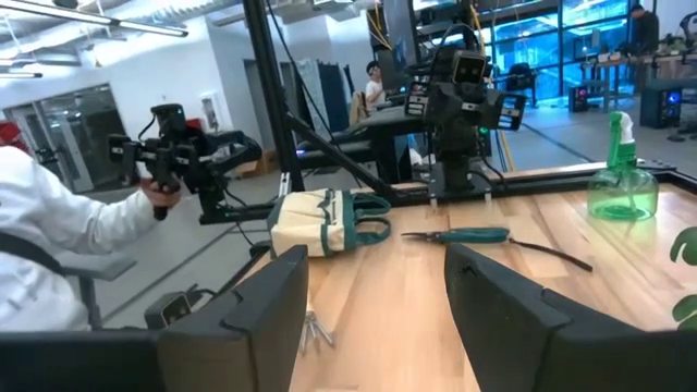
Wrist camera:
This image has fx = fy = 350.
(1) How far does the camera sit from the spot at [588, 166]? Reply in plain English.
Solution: 77.9 cm from the camera.
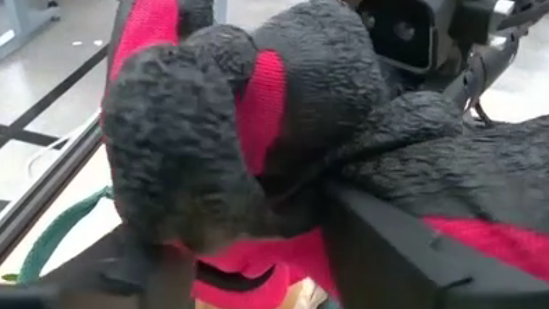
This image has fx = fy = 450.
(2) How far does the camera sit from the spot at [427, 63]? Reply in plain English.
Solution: 19.5 cm from the camera.
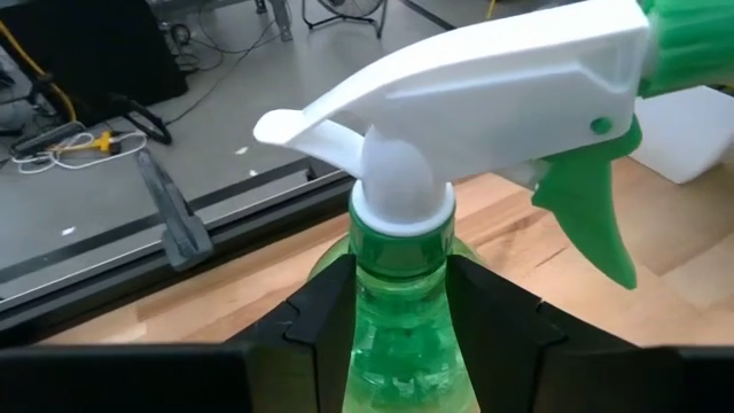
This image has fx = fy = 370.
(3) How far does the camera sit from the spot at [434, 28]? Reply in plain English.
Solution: 236.5 cm from the camera.
